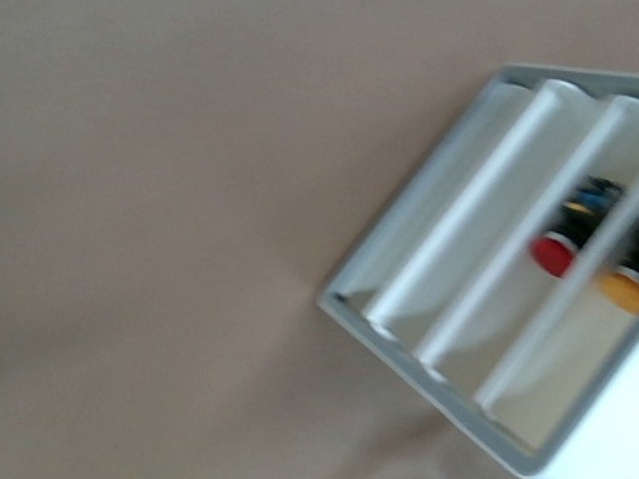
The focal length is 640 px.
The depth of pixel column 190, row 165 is 20.0 inches.
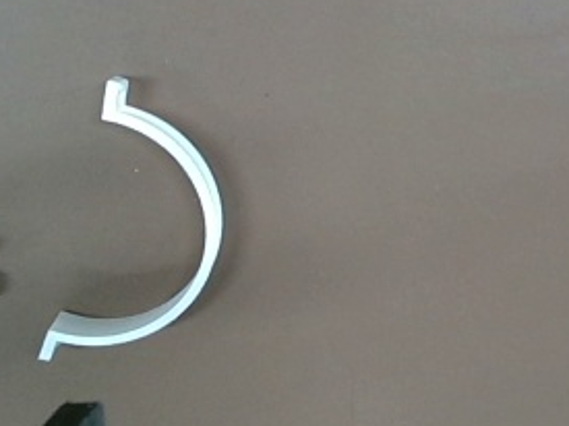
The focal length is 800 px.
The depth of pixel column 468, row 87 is 20.4 inches.
